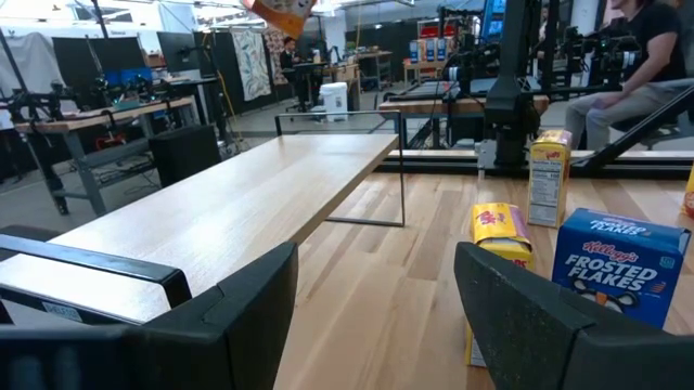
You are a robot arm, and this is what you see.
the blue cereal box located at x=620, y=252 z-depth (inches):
9.7
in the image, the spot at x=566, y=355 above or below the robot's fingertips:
below
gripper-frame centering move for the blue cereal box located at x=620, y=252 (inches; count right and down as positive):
7.2, 2.6
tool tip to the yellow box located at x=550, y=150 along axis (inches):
14.4
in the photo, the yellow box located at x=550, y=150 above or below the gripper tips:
above
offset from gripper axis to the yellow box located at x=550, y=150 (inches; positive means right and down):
10.1, 1.7
